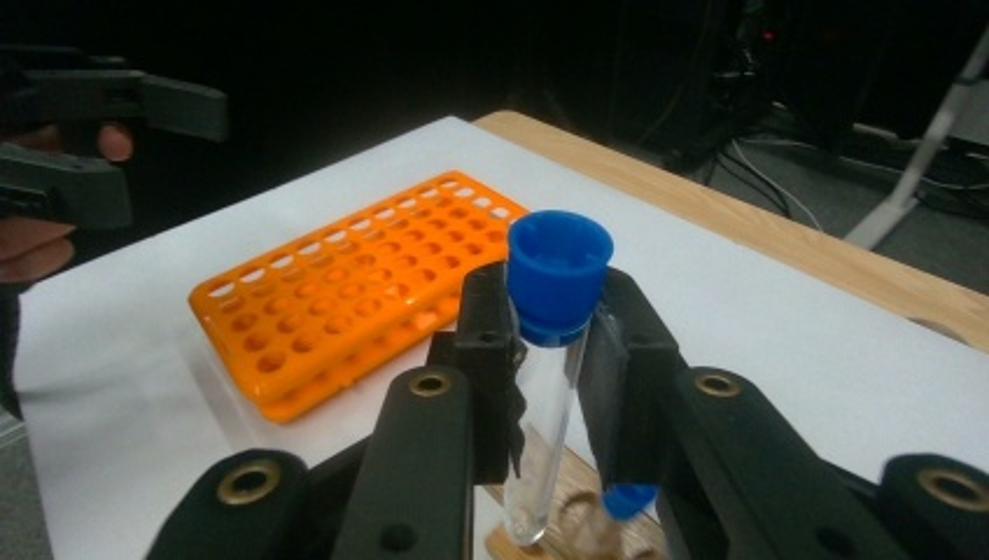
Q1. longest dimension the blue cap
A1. About 2.0 centimetres

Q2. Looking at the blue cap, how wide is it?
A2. About 1.3 centimetres

